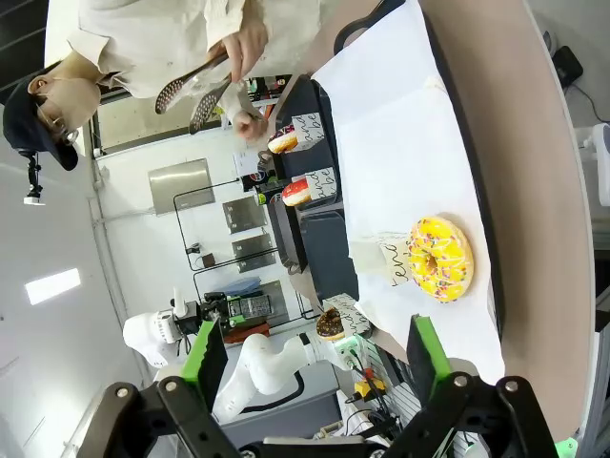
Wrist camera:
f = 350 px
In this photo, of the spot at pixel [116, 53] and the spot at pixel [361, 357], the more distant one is the spot at pixel [361, 357].
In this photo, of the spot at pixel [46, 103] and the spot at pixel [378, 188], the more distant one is the spot at pixel [46, 103].
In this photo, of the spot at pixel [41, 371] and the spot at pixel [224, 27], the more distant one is the spot at pixel [41, 371].
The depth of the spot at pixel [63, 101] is 54.2 cm.
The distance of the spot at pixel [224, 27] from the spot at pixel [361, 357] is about 113.1 cm.
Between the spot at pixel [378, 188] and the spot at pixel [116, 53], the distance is 55.8 cm.
